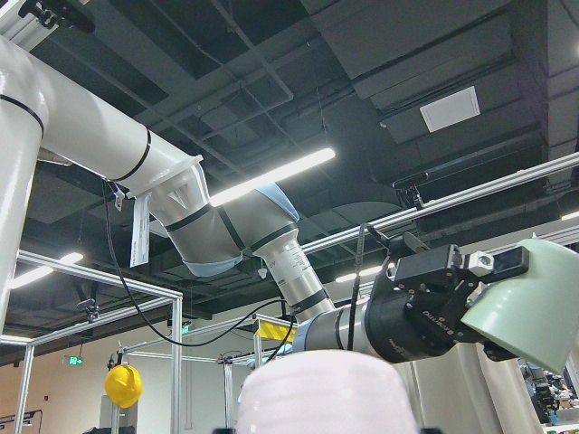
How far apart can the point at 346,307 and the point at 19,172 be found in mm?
471

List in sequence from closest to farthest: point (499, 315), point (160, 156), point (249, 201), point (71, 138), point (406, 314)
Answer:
point (499, 315) → point (406, 314) → point (71, 138) → point (160, 156) → point (249, 201)

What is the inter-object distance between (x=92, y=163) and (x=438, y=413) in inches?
65.74

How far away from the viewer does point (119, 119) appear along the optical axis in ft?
2.397

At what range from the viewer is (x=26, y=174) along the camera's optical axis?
564 millimetres

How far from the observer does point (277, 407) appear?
178 millimetres

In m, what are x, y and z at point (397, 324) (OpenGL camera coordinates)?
(0.119, -0.121, -0.467)

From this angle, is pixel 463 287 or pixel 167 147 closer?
pixel 463 287

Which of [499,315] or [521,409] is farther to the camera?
[521,409]

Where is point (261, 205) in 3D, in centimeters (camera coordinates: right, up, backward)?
(-6.0, 2.0, -84.2)

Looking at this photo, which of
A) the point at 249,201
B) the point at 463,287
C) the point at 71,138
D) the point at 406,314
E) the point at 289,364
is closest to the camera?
the point at 289,364

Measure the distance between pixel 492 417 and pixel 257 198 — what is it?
1363mm

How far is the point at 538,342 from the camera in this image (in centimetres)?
34.8

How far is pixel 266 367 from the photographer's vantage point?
0.652 feet

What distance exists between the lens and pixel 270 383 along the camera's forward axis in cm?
18.7

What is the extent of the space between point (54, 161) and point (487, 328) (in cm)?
72.1

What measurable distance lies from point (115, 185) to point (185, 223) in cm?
17.2

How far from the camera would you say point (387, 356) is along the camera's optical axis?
1.614ft

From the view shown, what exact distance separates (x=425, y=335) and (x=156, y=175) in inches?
22.12

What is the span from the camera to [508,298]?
1.215 ft

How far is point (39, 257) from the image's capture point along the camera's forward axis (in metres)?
1.405

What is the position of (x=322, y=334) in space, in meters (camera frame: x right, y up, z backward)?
(0.043, -0.160, -0.560)
